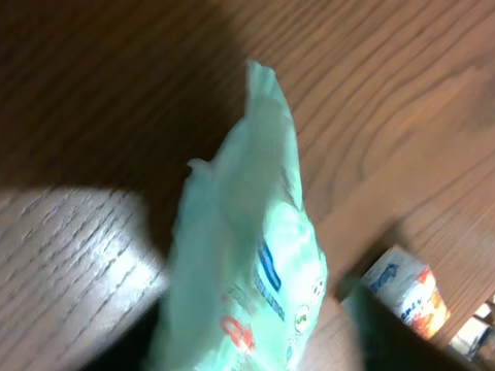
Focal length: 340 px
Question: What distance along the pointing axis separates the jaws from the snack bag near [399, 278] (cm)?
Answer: 7.9 cm

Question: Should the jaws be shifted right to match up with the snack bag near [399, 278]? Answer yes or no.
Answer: yes

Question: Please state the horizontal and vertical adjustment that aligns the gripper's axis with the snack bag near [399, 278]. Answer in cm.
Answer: 8.0 cm right / 5.7 cm down

